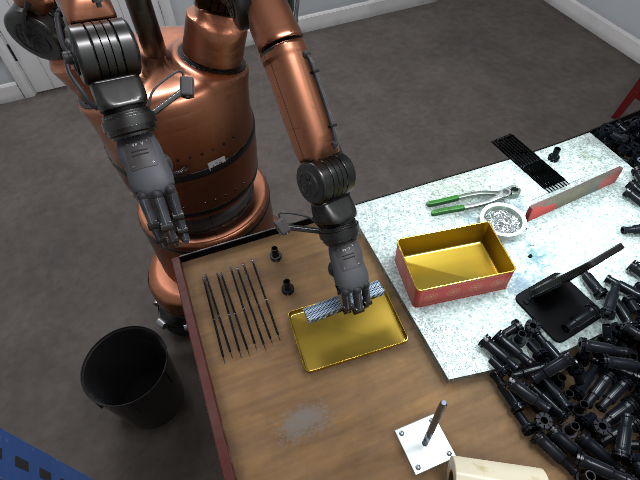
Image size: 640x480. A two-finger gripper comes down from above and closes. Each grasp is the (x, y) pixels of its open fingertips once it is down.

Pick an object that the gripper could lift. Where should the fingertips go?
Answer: [[471, 276], [482, 298]]

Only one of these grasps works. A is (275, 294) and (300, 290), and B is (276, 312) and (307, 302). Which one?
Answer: A

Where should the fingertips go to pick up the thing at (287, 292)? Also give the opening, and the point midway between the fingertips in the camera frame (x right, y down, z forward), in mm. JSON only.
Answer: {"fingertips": [[276, 291], [299, 287]], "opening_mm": 44, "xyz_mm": [-61, 93, 900]}

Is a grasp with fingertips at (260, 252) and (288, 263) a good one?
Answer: Yes

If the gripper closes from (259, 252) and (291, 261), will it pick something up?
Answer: Yes

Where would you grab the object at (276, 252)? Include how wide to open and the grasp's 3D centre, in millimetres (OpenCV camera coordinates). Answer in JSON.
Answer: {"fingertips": [[265, 257], [287, 253]], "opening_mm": 44, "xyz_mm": [-87, 31, 950]}

